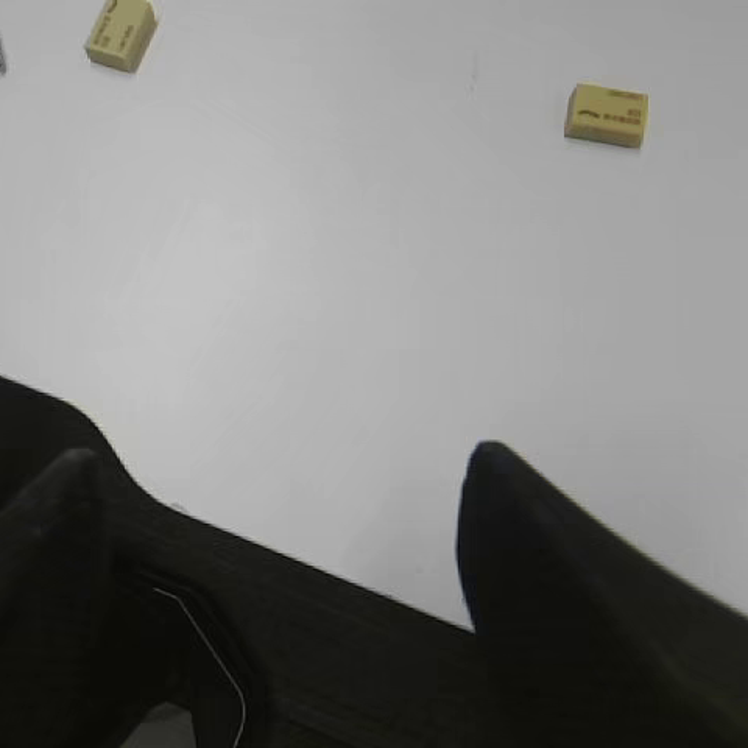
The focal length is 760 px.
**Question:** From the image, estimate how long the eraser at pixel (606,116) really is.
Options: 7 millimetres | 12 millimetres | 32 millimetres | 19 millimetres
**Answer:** 32 millimetres

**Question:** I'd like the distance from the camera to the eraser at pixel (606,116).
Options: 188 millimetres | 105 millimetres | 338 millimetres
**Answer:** 338 millimetres

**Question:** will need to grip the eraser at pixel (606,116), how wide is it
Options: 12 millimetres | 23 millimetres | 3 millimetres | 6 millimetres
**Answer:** 23 millimetres

